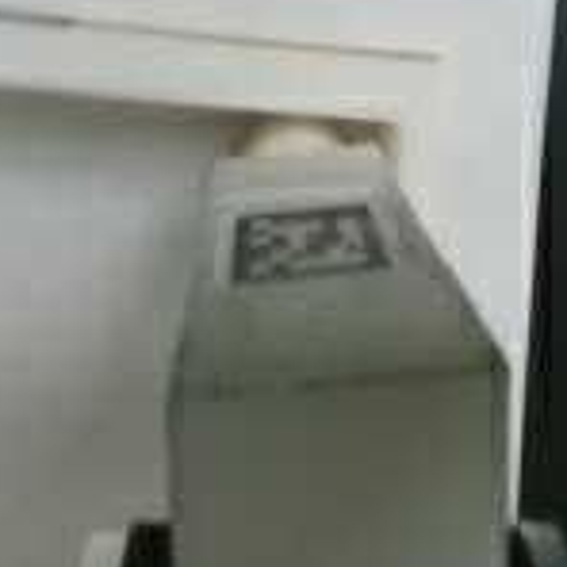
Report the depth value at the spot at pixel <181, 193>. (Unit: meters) Maybe 0.137 m.
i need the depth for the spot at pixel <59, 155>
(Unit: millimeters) The spot at pixel <59, 155> sits about 136 mm away.
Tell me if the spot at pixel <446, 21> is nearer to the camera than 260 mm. yes
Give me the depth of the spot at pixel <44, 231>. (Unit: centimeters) Close to 13.9 cm.
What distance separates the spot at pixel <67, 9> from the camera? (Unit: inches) About 4.2 in.
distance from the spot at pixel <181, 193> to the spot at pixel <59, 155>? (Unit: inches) The distance is about 1.1 in.
